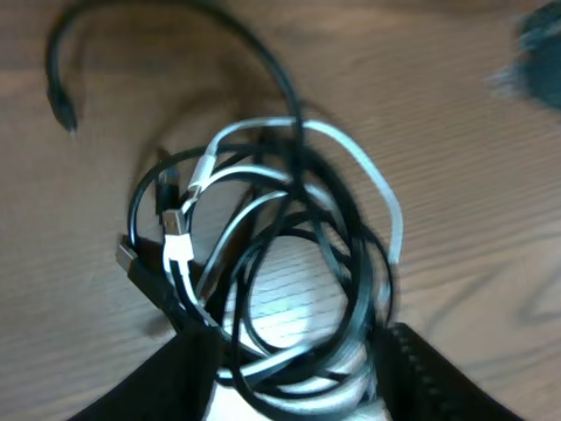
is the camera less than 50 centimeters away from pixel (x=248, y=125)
Yes

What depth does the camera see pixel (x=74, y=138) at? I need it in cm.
~20.3 centimeters

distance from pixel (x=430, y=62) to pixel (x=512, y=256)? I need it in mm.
~153 millimeters

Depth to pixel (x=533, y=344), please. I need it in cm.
~28.6 centimeters

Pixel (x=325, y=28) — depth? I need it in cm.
~22.2 centimeters

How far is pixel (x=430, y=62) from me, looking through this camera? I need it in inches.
~9.4 inches

